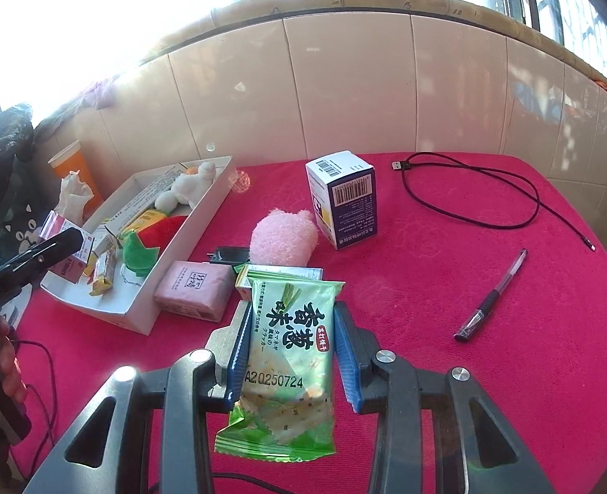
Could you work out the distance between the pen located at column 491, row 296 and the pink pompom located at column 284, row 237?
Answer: ~7.7 inches
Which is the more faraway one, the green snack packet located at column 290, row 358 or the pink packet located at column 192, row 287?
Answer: The pink packet is farther.
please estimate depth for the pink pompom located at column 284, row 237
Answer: That's 8.9 inches.
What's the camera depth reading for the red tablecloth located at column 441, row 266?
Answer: It's 8.8 inches away.
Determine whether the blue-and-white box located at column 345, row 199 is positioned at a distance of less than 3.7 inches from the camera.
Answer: no
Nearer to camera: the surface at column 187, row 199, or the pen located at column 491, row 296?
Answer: It's the pen located at column 491, row 296.
